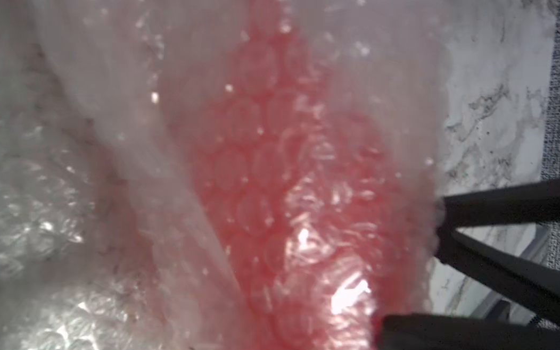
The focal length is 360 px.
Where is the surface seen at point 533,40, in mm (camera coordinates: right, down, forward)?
(258, -128, 433)

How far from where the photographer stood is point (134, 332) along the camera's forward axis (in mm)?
124

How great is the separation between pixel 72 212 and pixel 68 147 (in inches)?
0.77

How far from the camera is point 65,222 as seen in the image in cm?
10.5

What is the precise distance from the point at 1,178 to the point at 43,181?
11mm

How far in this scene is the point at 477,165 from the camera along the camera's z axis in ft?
1.20

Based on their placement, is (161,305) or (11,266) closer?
(11,266)

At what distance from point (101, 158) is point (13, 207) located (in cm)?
2.9

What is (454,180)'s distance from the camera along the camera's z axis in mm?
334

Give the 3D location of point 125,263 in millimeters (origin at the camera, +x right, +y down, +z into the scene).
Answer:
(-56, 30, 120)

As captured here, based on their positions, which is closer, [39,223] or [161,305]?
[39,223]

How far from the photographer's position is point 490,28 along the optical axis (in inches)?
13.65

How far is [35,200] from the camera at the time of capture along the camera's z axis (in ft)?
0.32

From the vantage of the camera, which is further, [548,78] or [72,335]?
[548,78]

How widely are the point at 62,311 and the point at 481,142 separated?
0.37 metres

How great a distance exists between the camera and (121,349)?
0.12m

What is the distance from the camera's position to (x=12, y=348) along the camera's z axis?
0.10 metres
